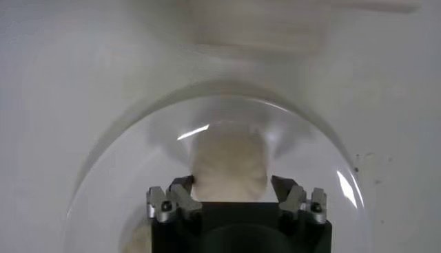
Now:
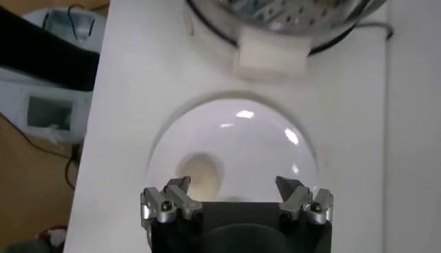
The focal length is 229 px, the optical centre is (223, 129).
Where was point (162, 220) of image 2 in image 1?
on the gripper
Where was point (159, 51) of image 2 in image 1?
[71, 15]
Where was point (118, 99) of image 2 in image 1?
[2, 112]
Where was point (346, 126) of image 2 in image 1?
[402, 115]
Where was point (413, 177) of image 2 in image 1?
out of view
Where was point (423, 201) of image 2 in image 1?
out of view
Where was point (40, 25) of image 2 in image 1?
out of view
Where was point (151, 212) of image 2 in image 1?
on the gripper
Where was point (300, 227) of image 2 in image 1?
on the gripper
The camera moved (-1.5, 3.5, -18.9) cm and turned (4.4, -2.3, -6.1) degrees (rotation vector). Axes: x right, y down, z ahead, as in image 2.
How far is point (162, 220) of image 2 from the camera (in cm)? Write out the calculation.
Same point in image 1: it moves with the camera, so can't triangulate
Estimated depth: about 14.1 cm
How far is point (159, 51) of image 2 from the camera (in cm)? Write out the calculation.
Same point in image 1: (71, 15)
Lens distortion: small
Corrected for the turn = (71, 15) rotated by (-4.4, 2.3, 6.1) degrees = (100, 25)
Shift in x = 100 - 159 = -59 px
Pixels from centre = 100 - 223 = -123 px
Depth = (focal length * move right - pixels from centre * move ahead) / shift = (229 * (-1.5) - (-123) * (-18.9)) / (-59) = (-343.5 - 2324.7) / (-59) = -2668.2 / (-59) = 45.2 cm
